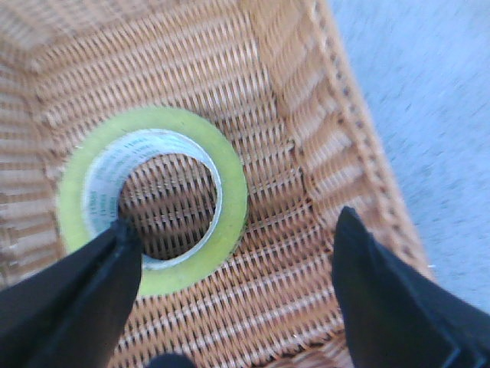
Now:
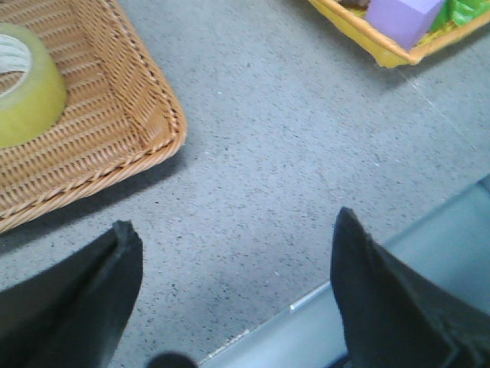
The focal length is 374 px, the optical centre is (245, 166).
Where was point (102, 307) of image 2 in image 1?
on the gripper
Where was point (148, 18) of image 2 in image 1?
[361, 60]
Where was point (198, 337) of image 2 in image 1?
out of view
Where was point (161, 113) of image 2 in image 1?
hidden
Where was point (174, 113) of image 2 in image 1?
hidden
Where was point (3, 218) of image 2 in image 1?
out of view
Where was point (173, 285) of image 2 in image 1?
out of view
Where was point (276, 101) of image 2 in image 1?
out of view
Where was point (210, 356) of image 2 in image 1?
out of view
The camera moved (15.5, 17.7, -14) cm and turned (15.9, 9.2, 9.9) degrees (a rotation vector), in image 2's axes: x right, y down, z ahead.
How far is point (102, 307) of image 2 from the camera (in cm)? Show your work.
In image 1: it moves with the camera, so can't triangulate
Depth by eye ~ 8.4 cm
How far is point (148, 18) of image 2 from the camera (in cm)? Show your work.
In image 1: (361, 60)
Lens distortion: small
Corrected for the turn = (361, 60) rotated by (-15.9, -9.2, -9.9) degrees = (285, 156)
Shift in y = 156 - 18 = 138 px
Pixels from centre = 156 - 166 = -10 px
Depth = (focal length * move down - pixels from centre * move ahead) / shift = (374 * 17.7 - (-10) * (-14)) / 138 = (6619.8 - 140) / 138 = 6479.8 / 138 = 47.0 cm
